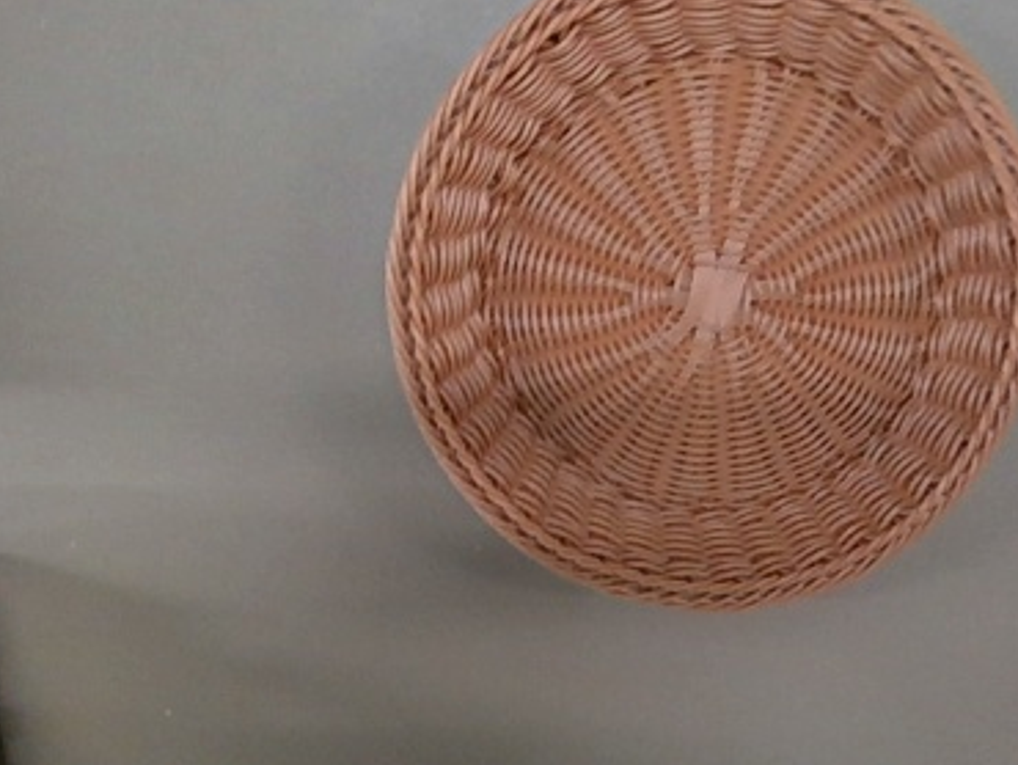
[request] Confirm or deny: the basket is wider than 5.4 inches. (yes/no)
[reply] Yes
[request] how far away is the basket from the camera in this shot
Give it in inches. Reply in plain English.
[reply] The basket lies at roughly 20.2 inches from the camera.
